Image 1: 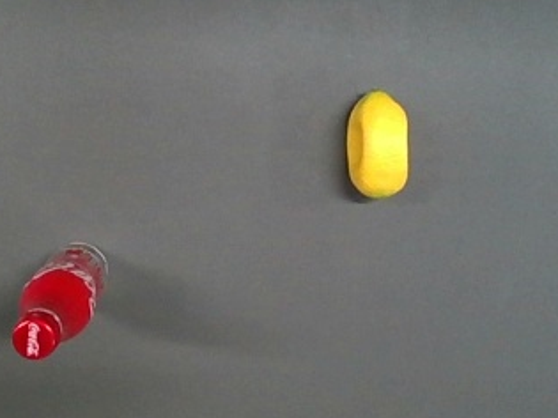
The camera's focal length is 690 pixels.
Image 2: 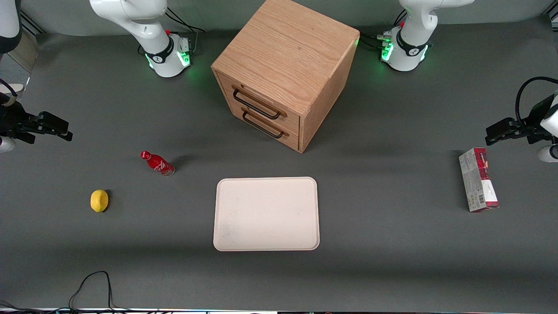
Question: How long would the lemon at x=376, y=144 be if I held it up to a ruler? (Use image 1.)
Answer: Around 8.6 cm, longest side.

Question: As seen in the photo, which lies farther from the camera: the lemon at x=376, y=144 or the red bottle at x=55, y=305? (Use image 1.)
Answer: The farther one is the lemon.

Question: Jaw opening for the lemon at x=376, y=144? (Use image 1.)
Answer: Approximately 5.3 cm.

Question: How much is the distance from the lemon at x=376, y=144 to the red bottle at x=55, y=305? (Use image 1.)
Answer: 27.5 cm

